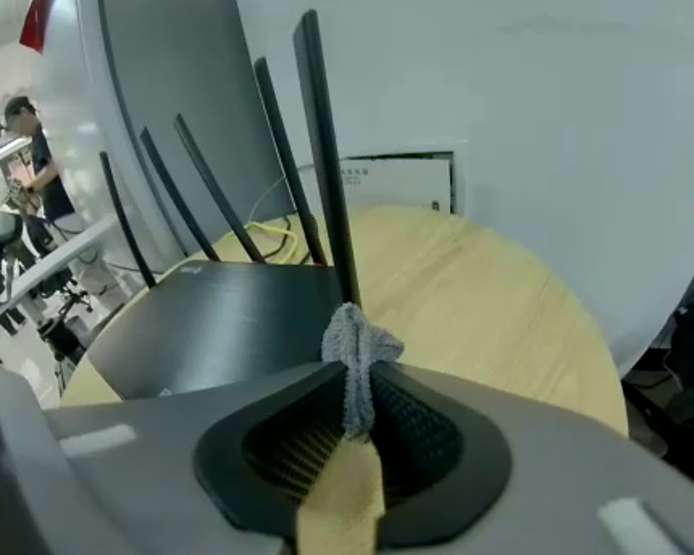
Depth check: is the small bunched grey cloth at pixel column 360, row 352 in front of the router at pixel column 223, row 321 from the camera's point of view? (Y/N) -> Y.
Which one is less deep in the scene, the surface at column 199, row 183 or the surface at column 392, row 255? -> surface at column 392, row 255
In this picture, how far from the camera is the surface at column 351, row 426 in m? Number only. -> 0.104
Say the depth of the surface at column 152, row 120. (in m) Number only. -> 0.340
How far does the router at pixel column 223, row 321 sit from the surface at column 392, row 255 in m? Number only. -> 0.191
For this image, determine the depth of the surface at column 538, row 133. (in m) Number only. -> 0.227
